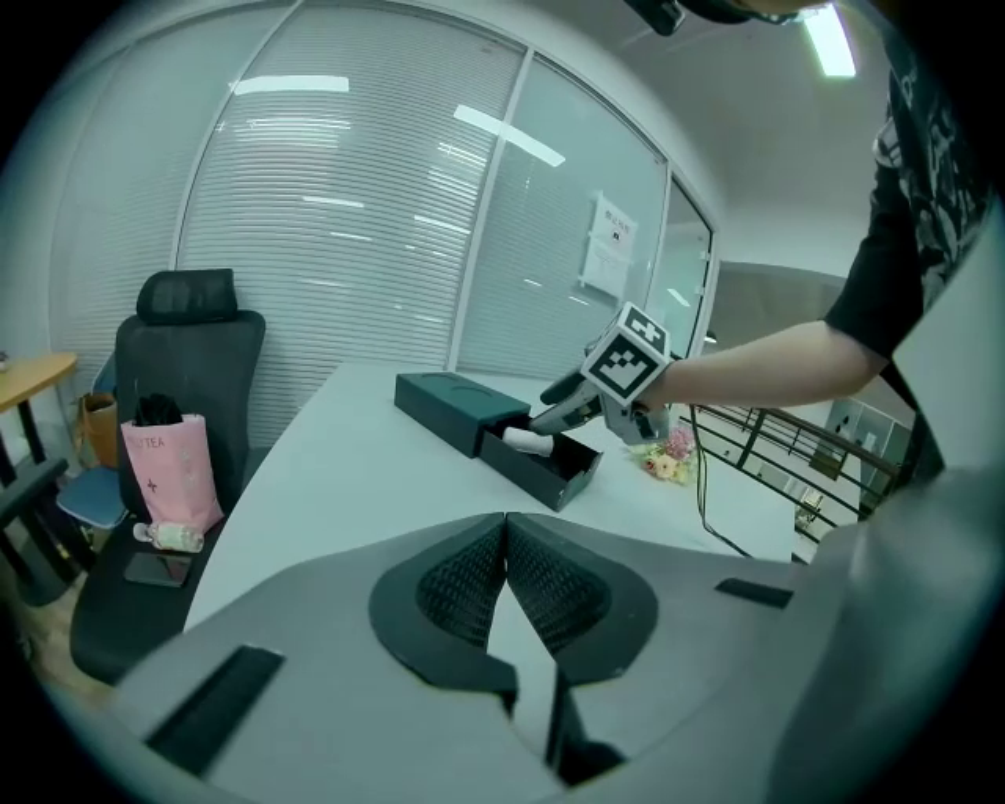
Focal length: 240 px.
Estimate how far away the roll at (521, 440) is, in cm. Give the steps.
Actual span ≈ 8.3 cm
Edge pixels: (503, 436), (551, 447)
Apparent span = sqrt((551 - 503)^2 + (447 - 436)^2) = 49 px
Distance from the camera = focal length * actual span / apparent span = 240 * 8.3 / 49 = 40.7 cm
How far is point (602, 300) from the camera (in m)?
1.177
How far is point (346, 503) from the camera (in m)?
0.218
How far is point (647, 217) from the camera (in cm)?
112.0
